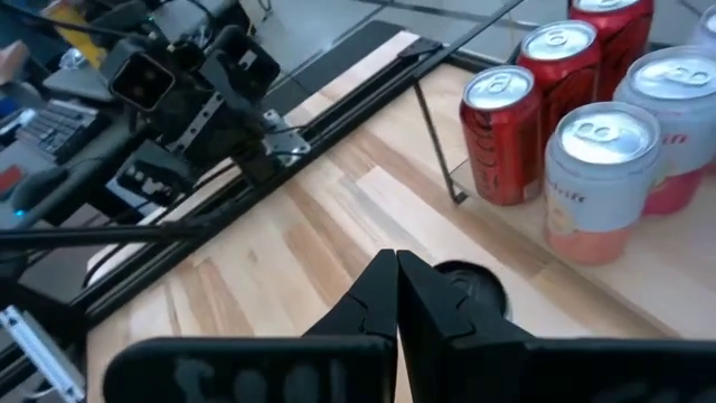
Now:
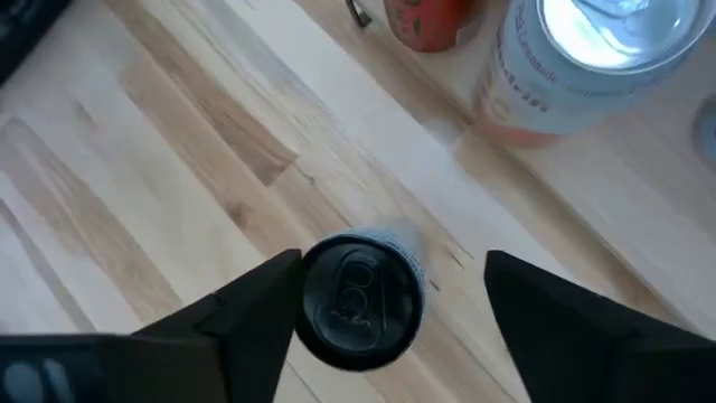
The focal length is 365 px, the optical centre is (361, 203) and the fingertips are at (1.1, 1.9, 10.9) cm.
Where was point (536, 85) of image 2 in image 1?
[570, 182]
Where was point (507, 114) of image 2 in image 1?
[561, 219]
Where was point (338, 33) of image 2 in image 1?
[442, 209]
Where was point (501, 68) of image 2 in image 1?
[549, 183]
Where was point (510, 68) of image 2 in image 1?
[553, 179]
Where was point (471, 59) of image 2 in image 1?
[537, 208]
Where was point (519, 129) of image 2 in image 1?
[574, 233]
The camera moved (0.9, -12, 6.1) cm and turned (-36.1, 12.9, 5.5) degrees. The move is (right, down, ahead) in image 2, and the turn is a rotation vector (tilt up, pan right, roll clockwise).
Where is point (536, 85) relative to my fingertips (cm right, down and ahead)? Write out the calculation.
Match in image 1: (570, 182)
Lens distortion: small
Without the rotation = (570, 182) rotated by (36.1, -12.9, -5.5) degrees = (497, -100)
Disparity in y = -100 - 85 = -185 px
Pixels from centre = -100 - 203 = -303 px
Depth = (focal length · move down - pixels from centre · move ahead) / disparity = (365 · (-12) - (-303) · 6.1) / (-185) = (-4380 - (-1848.3)) / (-185) = -2531.7 / (-185) = 13.7 cm
Right of the camera = (x - centre x) · depth / focal length = (536 - 361) · 13.7 / 365 = 6.6 cm
Down from the camera = (y - centre y) · depth / focal length = (85 - 203) · 13.7 / 365 = -4.4 cm
From the fingertips = (right, down, depth) - fingertips = (6.6, -4.4, 13.7) - (1.1, 1.9, 10.9) = (5.5, -6.3, 2.8) cm
Between the fingers? no
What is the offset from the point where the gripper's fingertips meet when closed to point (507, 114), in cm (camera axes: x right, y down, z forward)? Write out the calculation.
Match in image 1: (561, 219)
Lens distortion: small
Without the rotation = (561, 219) rotated by (36.1, -12.9, -5.5) degrees = (480, -47)
Disparity in y = -47 - 114 = -161 px
Pixels from centre = -47 - 203 = -250 px
Depth = (focal length · move down - pixels from centre · move ahead) / disparity = (365 · (-12) - (-250) · 6.1) / (-161) = (-4380 - (-1525)) / (-161) = -2855 / (-161) = 17.7 cm
Right of the camera = (x - centre x) · depth / focal length = (507 - 361) · 17.7 / 365 = 7.1 cm
Down from the camera = (y - centre y) · depth / focal length = (114 - 203) · 17.7 / 365 = -4.3 cm
From the fingertips = (right, down, depth) - fingertips = (7.1, -4.3, 17.7) - (1.1, 1.9, 10.9) = (6.0, -6.2, 6.8) cm
Between the fingers? no
